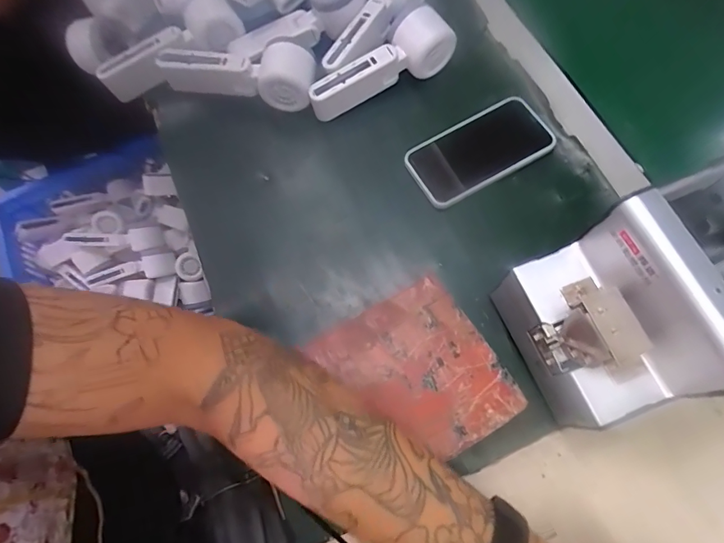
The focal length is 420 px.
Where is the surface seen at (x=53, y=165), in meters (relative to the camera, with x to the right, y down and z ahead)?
(-0.587, -0.201, 0.791)

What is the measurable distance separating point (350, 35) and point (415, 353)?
1.116 ft

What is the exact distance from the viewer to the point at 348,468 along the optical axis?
0.236 m

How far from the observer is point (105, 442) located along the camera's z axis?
42.9 centimetres

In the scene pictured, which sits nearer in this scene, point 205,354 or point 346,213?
point 205,354

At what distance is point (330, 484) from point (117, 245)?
2.320 ft

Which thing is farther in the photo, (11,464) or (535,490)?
(535,490)

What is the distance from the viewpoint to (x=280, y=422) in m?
0.234

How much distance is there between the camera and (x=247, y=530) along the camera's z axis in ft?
1.448

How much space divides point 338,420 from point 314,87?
1.082 feet

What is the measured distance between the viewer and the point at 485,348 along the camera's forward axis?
0.336 metres

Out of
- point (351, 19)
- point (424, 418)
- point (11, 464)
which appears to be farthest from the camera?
point (351, 19)

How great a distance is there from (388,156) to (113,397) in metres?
0.327

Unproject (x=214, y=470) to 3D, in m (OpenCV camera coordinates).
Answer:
(-0.151, 0.205, 0.426)

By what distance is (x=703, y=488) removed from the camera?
33.1 centimetres

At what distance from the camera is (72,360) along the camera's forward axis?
0.674 ft

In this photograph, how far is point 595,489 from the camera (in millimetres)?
333

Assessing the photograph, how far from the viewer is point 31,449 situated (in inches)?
9.94

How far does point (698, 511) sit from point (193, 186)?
1.738 ft

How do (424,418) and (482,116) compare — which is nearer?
(424,418)

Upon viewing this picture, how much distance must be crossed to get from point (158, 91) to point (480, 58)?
363 mm

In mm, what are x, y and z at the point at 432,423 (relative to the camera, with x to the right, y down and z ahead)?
(54, 115, 316)

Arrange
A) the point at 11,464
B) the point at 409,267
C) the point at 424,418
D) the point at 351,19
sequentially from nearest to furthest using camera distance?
the point at 11,464
the point at 424,418
the point at 409,267
the point at 351,19
